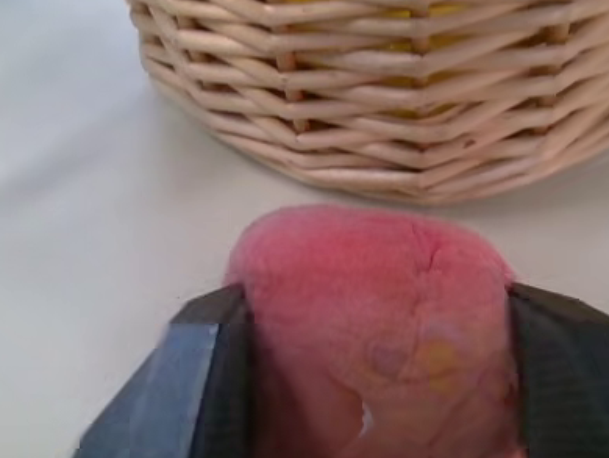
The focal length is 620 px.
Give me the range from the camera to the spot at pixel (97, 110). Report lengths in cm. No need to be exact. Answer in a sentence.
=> The range from the camera to the spot at pixel (97, 110) is 22 cm.
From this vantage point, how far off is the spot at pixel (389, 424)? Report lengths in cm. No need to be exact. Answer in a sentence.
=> Seen from the camera, the spot at pixel (389, 424) lies at a depth of 8 cm.
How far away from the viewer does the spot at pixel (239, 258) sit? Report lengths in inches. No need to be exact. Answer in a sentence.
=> In camera coordinates, the spot at pixel (239, 258) has a depth of 4 in.
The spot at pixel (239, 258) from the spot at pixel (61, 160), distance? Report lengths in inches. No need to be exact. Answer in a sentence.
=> Measured in 3D, the distance from the spot at pixel (239, 258) to the spot at pixel (61, 160) is 5 in.
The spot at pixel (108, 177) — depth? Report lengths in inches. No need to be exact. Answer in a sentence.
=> The depth of the spot at pixel (108, 177) is 8 in.
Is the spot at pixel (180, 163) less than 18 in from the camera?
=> yes
